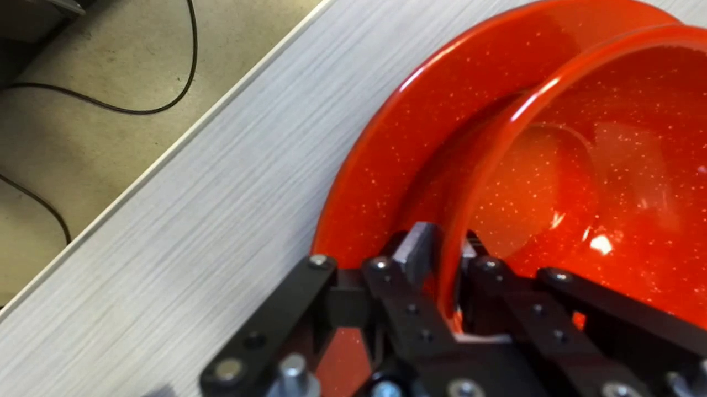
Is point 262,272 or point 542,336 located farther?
point 262,272

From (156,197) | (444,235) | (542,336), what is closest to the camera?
(542,336)

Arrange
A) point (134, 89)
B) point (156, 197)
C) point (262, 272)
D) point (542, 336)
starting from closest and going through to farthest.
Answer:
point (542, 336) < point (156, 197) < point (262, 272) < point (134, 89)

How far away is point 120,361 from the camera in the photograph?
17.6 centimetres

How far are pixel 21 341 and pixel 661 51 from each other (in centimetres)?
26.4

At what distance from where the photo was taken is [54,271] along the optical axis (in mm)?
161

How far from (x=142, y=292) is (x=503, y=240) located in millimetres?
171

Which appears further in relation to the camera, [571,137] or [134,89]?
[134,89]

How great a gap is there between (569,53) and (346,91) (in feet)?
0.302

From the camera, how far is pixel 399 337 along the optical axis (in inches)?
3.57

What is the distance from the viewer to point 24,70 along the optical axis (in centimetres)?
88.3

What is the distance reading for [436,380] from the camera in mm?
76

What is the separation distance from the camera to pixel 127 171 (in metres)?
1.006

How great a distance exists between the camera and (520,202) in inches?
7.96

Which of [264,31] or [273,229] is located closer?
[273,229]

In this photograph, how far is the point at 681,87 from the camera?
0.159 metres

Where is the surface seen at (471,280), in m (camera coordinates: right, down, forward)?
(0.035, 0.024, 0.120)

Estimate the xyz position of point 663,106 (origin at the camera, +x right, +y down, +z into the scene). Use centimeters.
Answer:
(13.2, -3.9, 17.2)

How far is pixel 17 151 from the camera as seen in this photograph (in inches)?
36.43

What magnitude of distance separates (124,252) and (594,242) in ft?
0.740

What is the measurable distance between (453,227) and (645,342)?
0.058 metres

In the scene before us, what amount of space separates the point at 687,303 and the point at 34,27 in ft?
3.372

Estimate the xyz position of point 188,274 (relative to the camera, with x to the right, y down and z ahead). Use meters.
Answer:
(-0.071, 0.033, 0.175)
